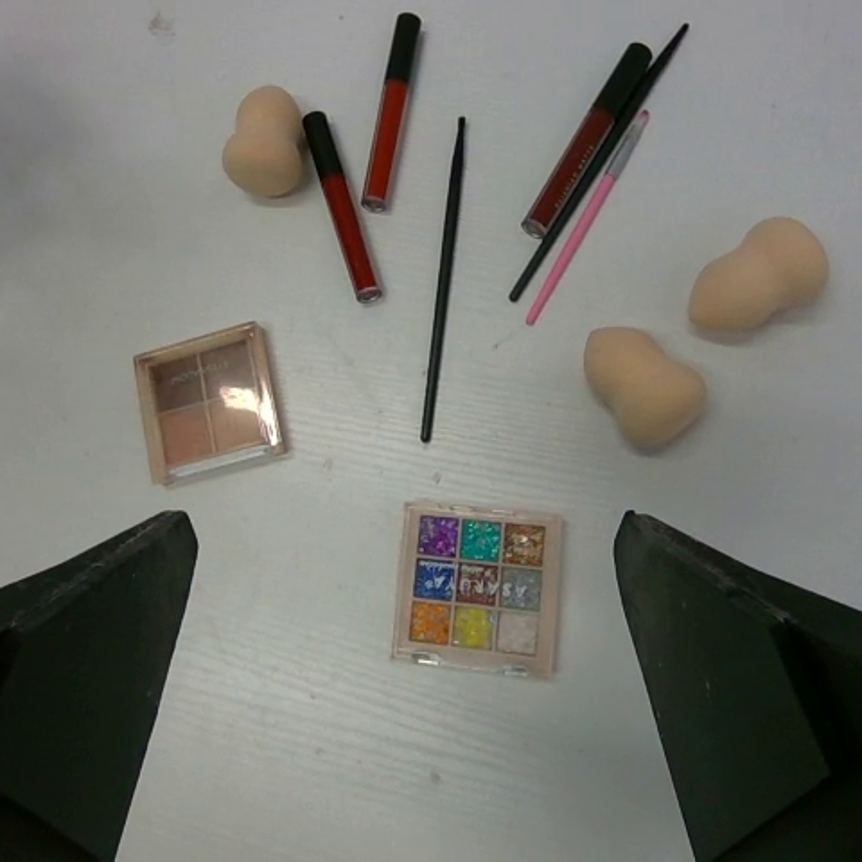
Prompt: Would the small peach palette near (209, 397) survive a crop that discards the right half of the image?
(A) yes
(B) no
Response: A

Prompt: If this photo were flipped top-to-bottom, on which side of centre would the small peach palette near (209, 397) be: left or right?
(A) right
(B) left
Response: B

